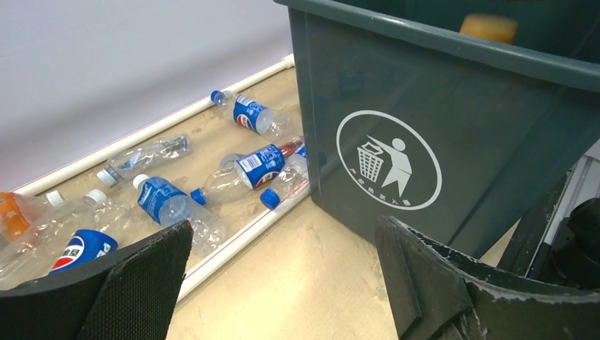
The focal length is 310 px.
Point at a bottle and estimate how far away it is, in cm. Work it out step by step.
Pixel: (140, 159)
Endpoints: (138, 147), (148, 169)
Size in pixels = sqrt((148 - 138)**2 + (169 - 147)**2) = 24 px
True size ~ 5.0 cm
Distance from the camera = focal length * true size / size in pixels = 310 * 5.0 / 24 = 64.6 cm
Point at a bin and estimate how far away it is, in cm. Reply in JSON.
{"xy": [451, 117], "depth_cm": 25.0}
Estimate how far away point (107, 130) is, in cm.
63.5
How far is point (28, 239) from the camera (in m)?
0.46
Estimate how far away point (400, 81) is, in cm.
26.0
